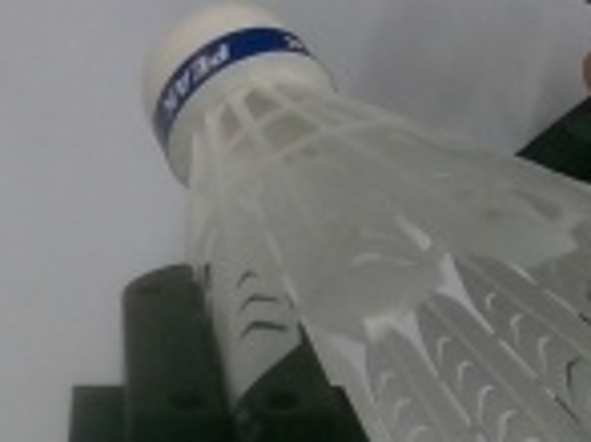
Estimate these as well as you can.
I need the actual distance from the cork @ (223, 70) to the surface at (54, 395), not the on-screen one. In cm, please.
Straight line: 16.2 centimeters.
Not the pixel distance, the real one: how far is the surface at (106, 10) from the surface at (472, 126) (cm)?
Somewhere around 16.0 centimeters.
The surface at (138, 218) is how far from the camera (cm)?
29.6 centimeters, roughly.
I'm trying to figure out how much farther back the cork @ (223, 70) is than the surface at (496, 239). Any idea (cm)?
2.3 centimeters, approximately.
